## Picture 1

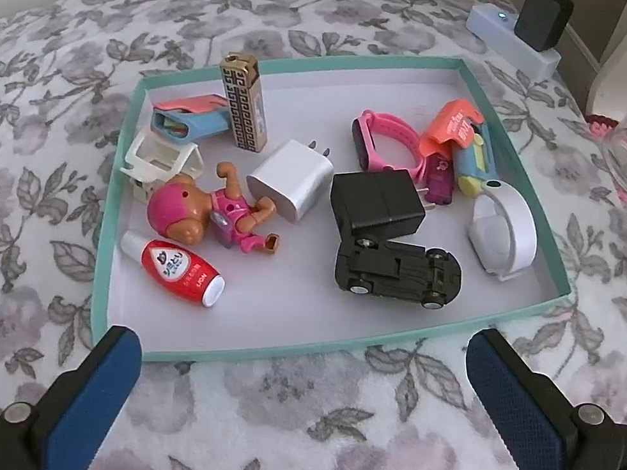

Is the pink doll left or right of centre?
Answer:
left
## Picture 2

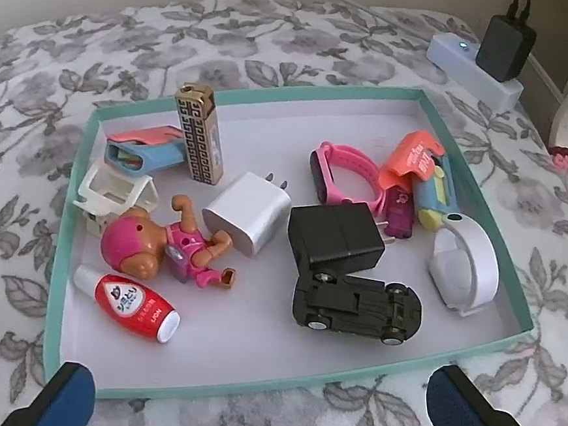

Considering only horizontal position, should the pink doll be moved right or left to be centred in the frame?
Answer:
right
